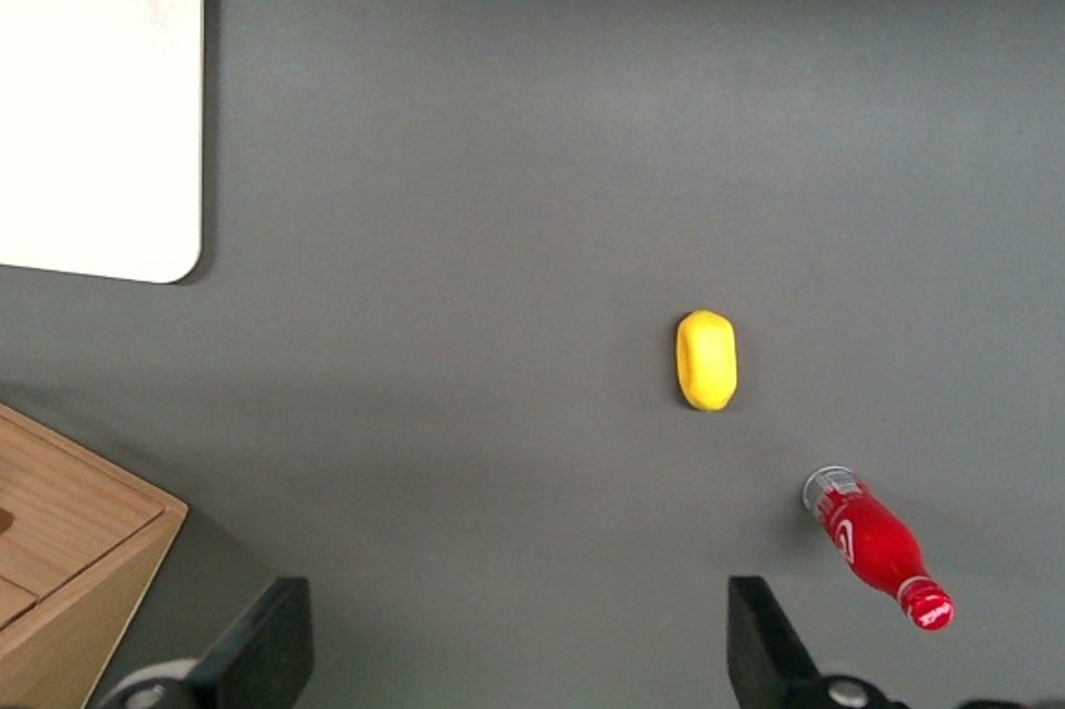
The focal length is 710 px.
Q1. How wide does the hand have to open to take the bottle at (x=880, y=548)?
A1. 5.0 cm

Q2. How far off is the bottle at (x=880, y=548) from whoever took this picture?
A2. 49.7 cm

